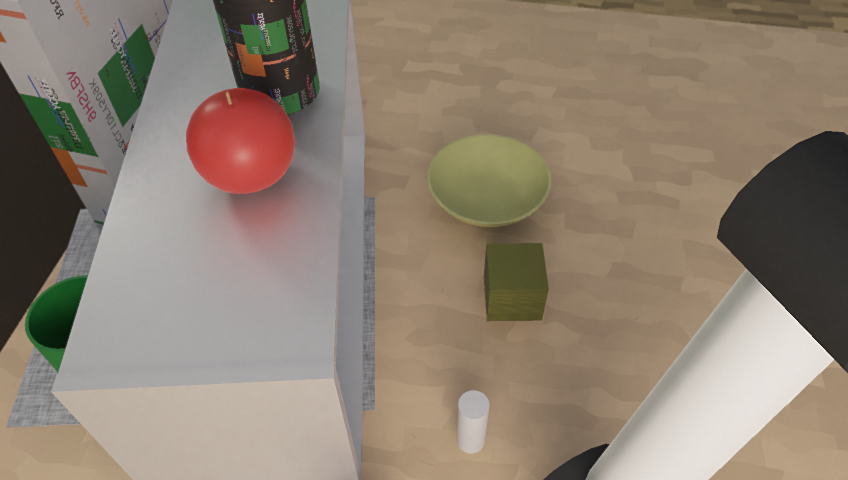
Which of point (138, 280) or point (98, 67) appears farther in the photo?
point (98, 67)

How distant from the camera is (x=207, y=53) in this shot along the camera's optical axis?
0.67 m

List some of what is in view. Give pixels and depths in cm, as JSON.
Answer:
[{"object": "bowl", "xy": [489, 180], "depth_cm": 85.6}, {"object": "block", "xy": [515, 282], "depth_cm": 69.7}]

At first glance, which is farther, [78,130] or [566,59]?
[566,59]

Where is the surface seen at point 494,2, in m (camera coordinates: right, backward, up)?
(0.109, -1.096, 0.366)

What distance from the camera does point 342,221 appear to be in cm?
80.8

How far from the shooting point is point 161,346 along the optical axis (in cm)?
47.0

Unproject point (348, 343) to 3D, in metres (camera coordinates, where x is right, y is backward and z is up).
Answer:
(-0.075, -0.709, -0.103)

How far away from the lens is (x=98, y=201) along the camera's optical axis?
2.585ft

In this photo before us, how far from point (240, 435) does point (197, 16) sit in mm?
420

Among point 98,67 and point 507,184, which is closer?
point 98,67

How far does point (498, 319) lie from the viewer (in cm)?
73.4

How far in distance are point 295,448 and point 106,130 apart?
399 millimetres

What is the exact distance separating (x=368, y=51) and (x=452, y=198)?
31.3 centimetres

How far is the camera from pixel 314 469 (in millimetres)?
571

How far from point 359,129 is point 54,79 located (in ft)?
1.16

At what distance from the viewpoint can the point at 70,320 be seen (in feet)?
2.21

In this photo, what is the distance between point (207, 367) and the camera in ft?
1.51
